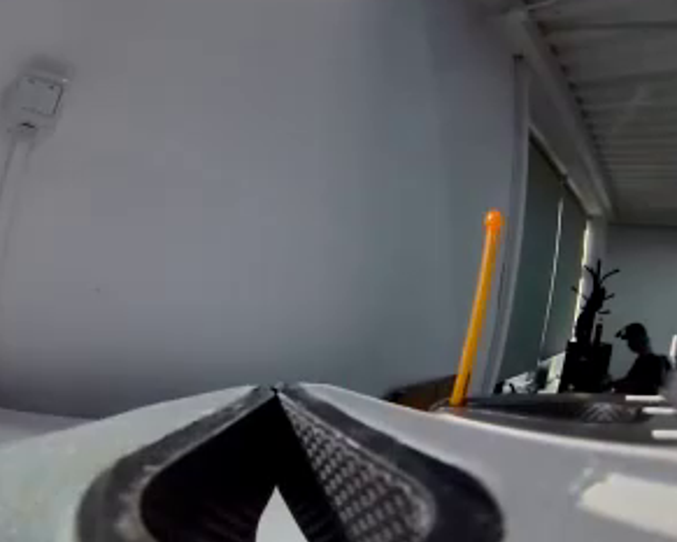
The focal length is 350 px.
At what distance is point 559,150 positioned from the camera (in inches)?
109.16

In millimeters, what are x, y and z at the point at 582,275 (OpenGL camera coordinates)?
(3232, -135, -4334)

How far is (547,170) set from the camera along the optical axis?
279.6 cm

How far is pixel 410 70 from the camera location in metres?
1.024

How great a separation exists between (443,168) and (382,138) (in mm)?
348

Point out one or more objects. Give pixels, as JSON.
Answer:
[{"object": "stick", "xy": [473, 303]}]

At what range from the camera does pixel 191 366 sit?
66.7cm

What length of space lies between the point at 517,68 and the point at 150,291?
2145 mm

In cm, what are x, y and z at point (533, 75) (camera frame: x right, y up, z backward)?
(123.6, 114.1, -185.5)

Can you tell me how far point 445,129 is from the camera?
1201 millimetres

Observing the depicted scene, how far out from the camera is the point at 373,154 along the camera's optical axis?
94.8cm

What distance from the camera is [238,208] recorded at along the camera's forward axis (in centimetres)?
69.3

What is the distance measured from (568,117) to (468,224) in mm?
1719

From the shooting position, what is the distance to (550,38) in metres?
1.777

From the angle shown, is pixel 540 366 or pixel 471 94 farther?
pixel 540 366

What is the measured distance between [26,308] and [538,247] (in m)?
3.134

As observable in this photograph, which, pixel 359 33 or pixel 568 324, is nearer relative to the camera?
pixel 359 33

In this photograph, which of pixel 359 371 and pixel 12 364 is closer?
pixel 12 364
